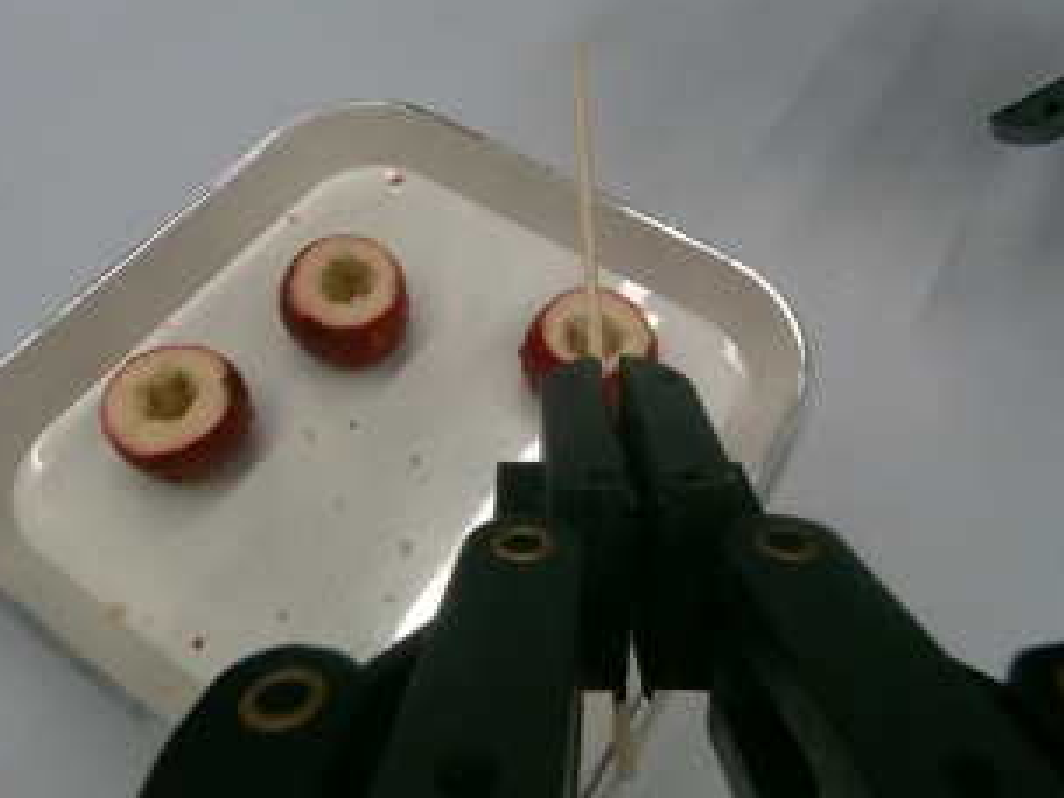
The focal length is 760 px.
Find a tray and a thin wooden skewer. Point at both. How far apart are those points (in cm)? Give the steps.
Tray: pixel (162, 579), depth ≈ 15.7 cm
Thin wooden skewer: pixel (596, 327), depth ≈ 16.0 cm
Gap in the image plane ≈ 10.4 cm
Depth gap = 16.0 − 15.7 = 0.3 cm
Distance = √(gap in the image plane² + depth gap²) = √(10.4² + 0.3²) = 10.4 cm
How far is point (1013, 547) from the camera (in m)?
0.171
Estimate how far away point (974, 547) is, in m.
0.171
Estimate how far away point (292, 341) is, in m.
0.188
